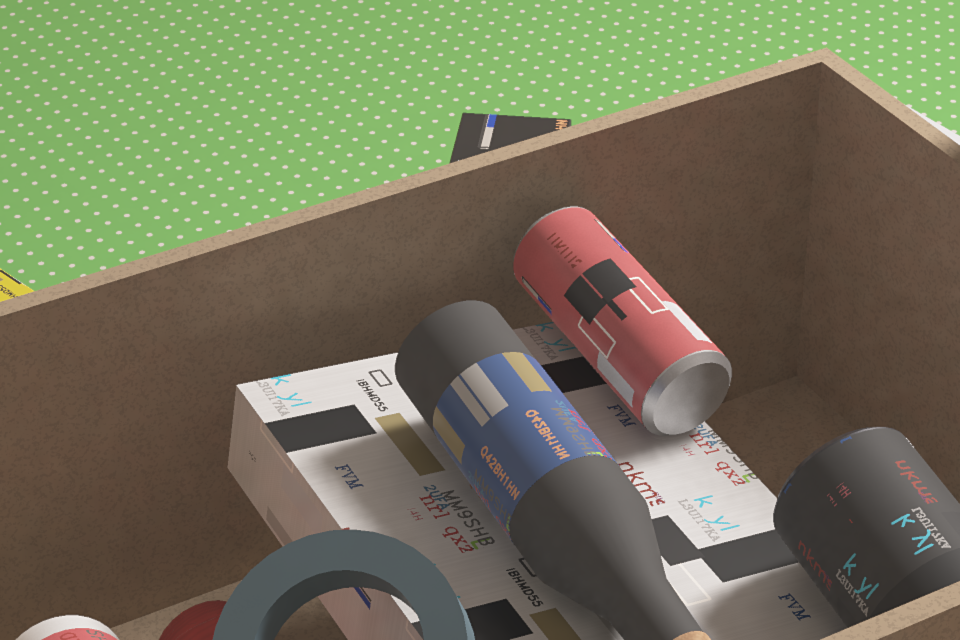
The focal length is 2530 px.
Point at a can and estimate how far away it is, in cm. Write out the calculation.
Pixel: (622, 321)
Endpoints: (532, 224), (708, 417)
Size in the image = √((708 − 532)² + (417 − 224)²) = 261 px
True size ≈ 13.9 cm
Distance from the camera = focal length × true size ÷ size in the image = 2530 × 13.9 ÷ 261 = 134.7 cm
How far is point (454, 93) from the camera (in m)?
3.627
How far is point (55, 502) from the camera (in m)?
1.281
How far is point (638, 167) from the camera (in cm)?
136.5
